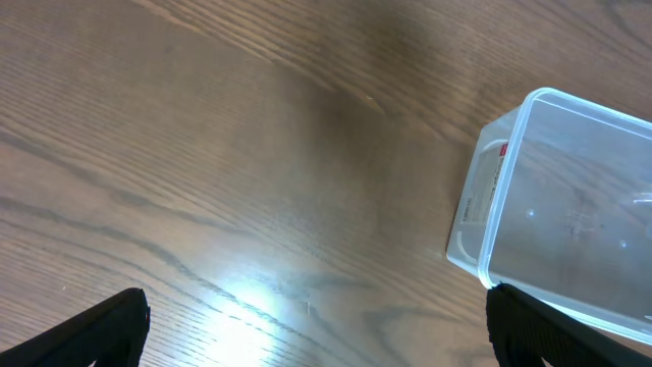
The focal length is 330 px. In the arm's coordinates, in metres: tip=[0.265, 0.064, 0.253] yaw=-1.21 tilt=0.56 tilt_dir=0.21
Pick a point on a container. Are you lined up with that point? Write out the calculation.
Container: pixel (551, 234)
Where the gripper would land: (304, 238)
Offset right in the picture ~ 0.288 m
Offset up in the picture ~ 0.005 m
Picture right, in the arm's axes = (cos(yaw), sin(yaw)) = (cos(-1.21), sin(-1.21)) = (0.353, -0.936)
Picture up, in the arm's axes = (-sin(yaw), cos(yaw)) = (0.936, 0.353)
Move = offset right * picture right + offset up * picture up = 0.288 * (0.353, -0.936) + 0.005 * (0.936, 0.353) = (0.106, -0.268) m
Goal = tip + move = (0.265, 0.064) + (0.106, -0.268) = (0.371, -0.204) m
Length of the move = sqrt(0.106**2 + (-0.268)**2) = 0.288 m
Lined up (within 0.02 m)? 0.288 >= 0.02, so no
